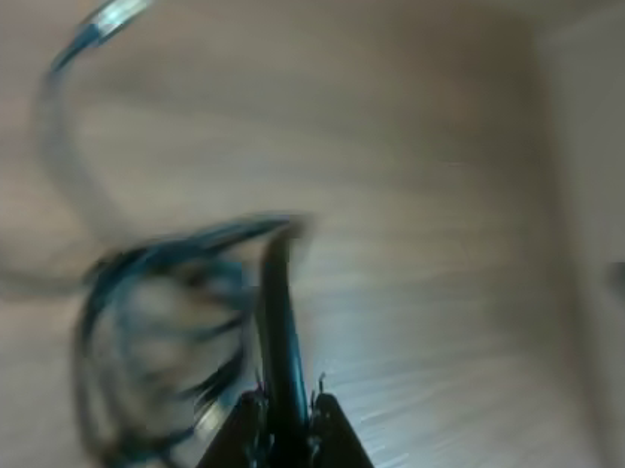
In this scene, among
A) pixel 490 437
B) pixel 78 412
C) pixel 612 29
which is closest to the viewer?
pixel 78 412

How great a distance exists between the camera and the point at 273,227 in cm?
40.8

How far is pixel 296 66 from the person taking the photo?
0.458 meters

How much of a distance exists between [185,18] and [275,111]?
104 mm

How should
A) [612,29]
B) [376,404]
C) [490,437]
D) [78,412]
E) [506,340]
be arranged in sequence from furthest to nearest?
[612,29]
[506,340]
[490,437]
[376,404]
[78,412]

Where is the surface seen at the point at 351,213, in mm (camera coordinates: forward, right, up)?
(476, 37, 19)

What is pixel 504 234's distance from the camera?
2.224ft

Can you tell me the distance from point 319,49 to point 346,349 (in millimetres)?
293

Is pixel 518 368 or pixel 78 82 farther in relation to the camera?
pixel 518 368

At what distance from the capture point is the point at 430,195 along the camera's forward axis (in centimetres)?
57.2

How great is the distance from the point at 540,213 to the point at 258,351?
22.39 inches

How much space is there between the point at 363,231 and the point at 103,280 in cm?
25.9

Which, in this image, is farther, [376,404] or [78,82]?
[376,404]

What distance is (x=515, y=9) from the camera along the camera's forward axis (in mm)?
767

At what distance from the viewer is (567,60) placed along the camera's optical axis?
0.828 meters

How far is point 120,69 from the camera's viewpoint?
0.338 m

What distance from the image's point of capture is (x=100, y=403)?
29.2 cm

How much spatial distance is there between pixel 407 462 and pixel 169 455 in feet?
0.845

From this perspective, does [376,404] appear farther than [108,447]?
Yes

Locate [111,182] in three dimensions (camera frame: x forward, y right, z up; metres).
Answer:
(0.321, -0.136, 0.035)

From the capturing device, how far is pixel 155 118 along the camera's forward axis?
0.351 metres

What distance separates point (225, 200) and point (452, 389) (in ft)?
1.119

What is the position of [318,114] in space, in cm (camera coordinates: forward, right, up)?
(46.8, 0.5, 11.5)
